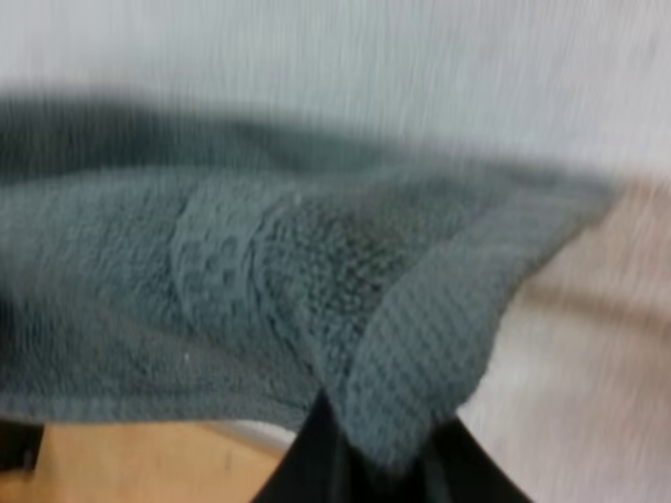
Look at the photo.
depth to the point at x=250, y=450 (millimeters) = 432
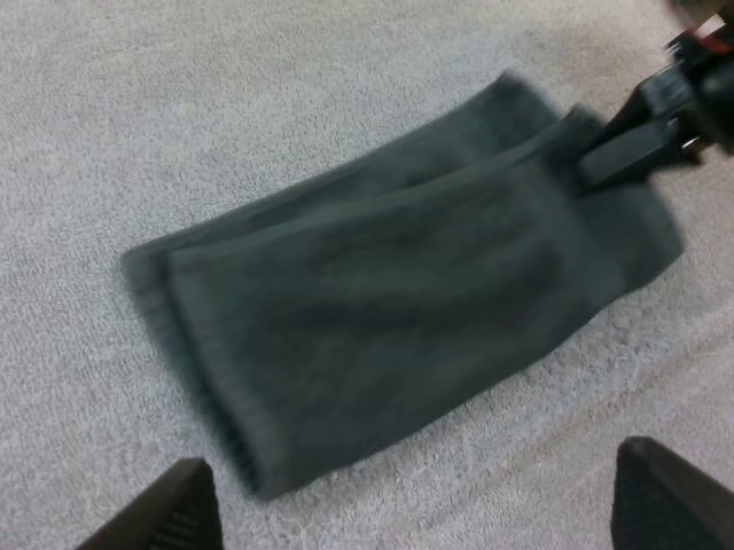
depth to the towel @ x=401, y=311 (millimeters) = 372
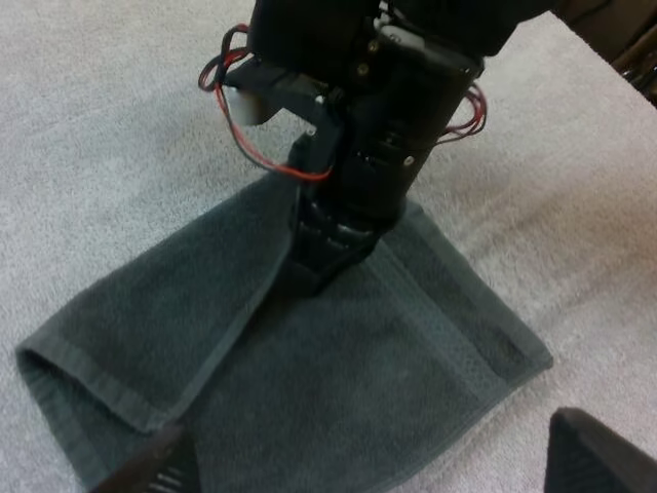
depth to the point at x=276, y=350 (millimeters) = 380
